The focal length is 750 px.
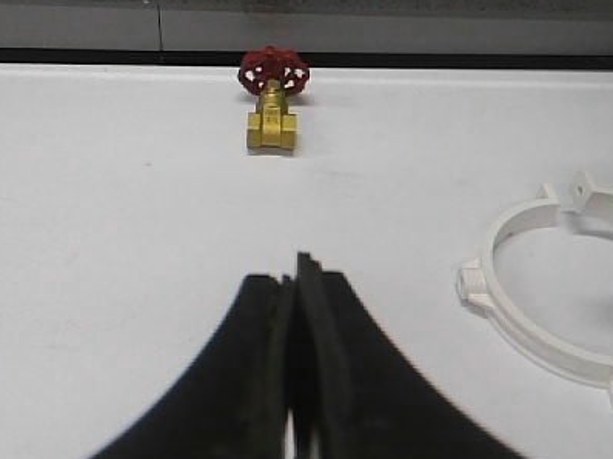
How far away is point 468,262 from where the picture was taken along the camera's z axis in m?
0.447

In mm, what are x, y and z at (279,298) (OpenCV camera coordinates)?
(-4, 10, 118)

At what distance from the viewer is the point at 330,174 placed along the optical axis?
511mm

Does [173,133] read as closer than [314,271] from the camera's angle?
No

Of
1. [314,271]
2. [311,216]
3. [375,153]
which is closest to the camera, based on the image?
[314,271]

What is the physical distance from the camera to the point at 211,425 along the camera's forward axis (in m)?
0.080

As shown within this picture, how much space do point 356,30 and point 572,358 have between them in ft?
0.994

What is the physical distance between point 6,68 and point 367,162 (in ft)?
0.944

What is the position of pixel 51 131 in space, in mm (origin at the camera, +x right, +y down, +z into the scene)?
(-178, -68, 522)

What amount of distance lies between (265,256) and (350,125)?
5.55 inches

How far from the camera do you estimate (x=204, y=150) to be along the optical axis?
52.0 centimetres

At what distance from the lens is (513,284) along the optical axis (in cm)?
45.4

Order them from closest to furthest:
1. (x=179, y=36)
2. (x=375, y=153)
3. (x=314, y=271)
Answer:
1. (x=314, y=271)
2. (x=375, y=153)
3. (x=179, y=36)

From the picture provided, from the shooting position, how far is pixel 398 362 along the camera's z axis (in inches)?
3.75

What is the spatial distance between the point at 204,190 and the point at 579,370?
246 mm

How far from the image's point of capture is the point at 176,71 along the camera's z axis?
0.581m

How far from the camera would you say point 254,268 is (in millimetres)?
451

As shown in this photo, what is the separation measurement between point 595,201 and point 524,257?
0.060m

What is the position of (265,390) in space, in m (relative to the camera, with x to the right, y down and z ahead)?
(-0.005, 0.018, 0.089)

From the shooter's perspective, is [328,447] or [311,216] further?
[311,216]

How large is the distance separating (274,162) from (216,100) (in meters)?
0.080

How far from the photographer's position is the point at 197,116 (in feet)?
1.785

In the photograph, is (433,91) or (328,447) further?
(433,91)
